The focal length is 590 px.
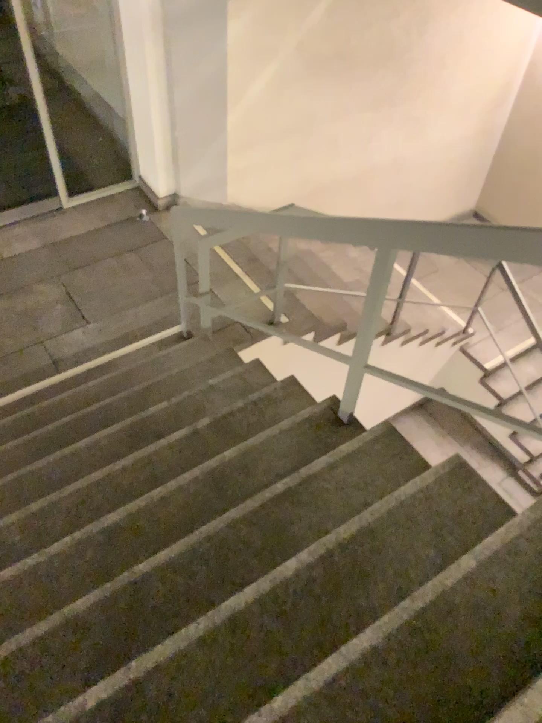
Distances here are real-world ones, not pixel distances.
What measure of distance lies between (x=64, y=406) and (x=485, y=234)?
2.39 meters

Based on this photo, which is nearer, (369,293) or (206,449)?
(369,293)

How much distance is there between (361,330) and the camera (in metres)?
1.96

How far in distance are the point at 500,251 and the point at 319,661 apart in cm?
107

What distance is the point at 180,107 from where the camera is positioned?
4.26 m

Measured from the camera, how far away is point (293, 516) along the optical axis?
190 centimetres

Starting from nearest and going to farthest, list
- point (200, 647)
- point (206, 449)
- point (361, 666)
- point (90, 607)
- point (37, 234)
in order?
1. point (361, 666)
2. point (200, 647)
3. point (90, 607)
4. point (206, 449)
5. point (37, 234)

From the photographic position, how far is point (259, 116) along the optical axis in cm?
481

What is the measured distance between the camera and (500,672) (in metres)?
1.33

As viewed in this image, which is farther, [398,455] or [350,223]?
[398,455]

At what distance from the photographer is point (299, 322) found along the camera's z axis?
14.5ft

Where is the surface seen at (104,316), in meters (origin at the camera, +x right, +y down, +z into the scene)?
(-1.12, -0.26, 4.02)

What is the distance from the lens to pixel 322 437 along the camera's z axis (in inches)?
90.1

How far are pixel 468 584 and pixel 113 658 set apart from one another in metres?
0.95

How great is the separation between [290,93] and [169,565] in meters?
4.16

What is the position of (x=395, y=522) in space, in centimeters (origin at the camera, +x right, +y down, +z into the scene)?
(37, 50, 174)

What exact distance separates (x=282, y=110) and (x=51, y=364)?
2.83 meters

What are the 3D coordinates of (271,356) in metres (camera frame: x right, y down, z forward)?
(0.01, 0.01, 3.96)

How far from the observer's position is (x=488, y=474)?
6.16 feet

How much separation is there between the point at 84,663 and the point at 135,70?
371 cm

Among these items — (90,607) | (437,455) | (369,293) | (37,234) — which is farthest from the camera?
(37,234)

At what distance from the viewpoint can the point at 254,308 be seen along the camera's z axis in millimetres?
3738

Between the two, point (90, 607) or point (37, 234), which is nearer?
point (90, 607)
